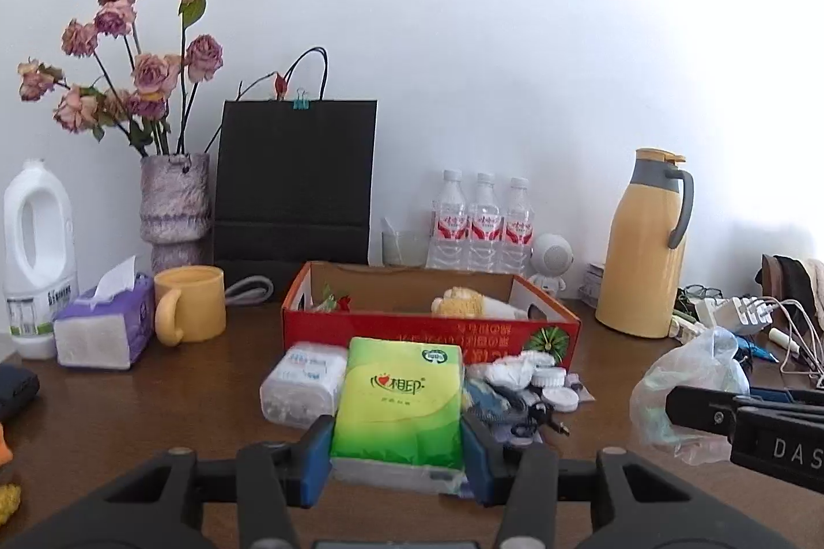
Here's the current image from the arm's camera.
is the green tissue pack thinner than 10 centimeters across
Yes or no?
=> yes
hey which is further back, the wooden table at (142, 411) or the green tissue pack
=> the wooden table
